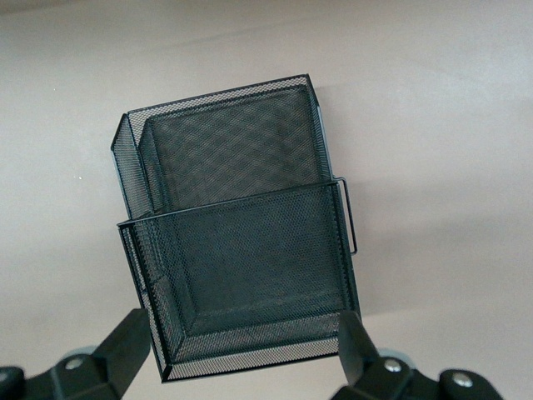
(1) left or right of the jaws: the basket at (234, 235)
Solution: left
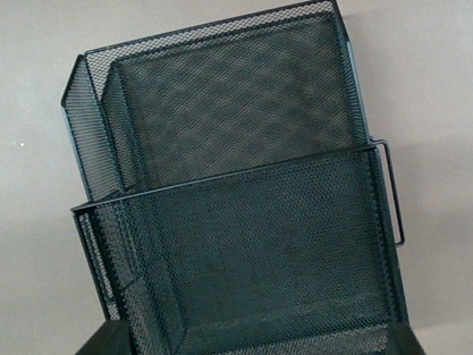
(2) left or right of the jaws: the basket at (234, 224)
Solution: left
